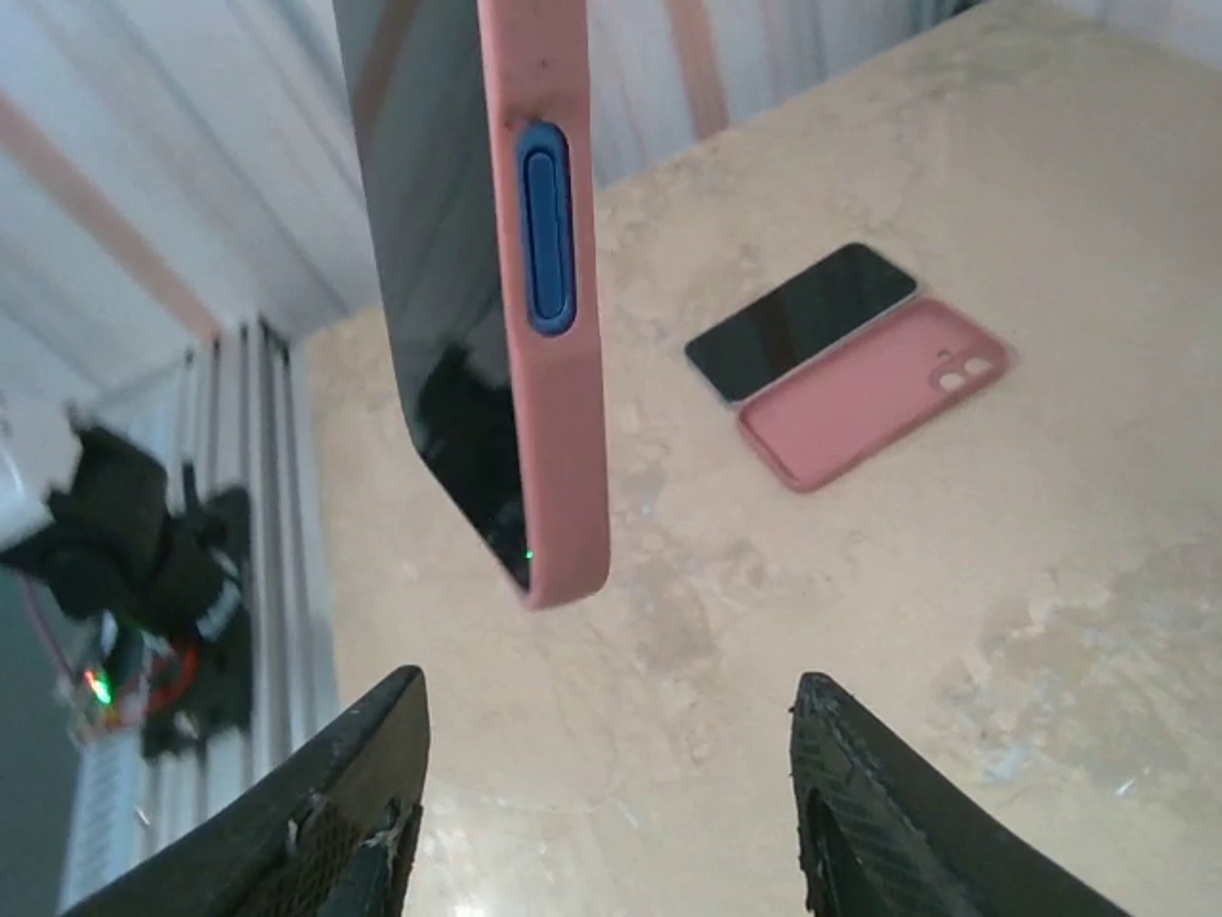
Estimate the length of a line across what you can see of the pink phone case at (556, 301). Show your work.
True size: about 1.0 cm
Opposite edges: (505, 304), (597, 300)
Size in the image = sqrt((597 - 505)^2 + (304 - 300)^2) = 92 px
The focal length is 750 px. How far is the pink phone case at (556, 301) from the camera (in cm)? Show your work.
Distance from the camera = focal length * true size / size in the image = 750 * 1.0 / 92 = 8.2 cm
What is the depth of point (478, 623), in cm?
44.1
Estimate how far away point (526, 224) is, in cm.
7.8
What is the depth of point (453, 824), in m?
0.375
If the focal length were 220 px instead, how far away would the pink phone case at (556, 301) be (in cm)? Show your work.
Distance from the camera = focal length * true size / size in the image = 220 * 1.0 / 92 = 2.4 cm
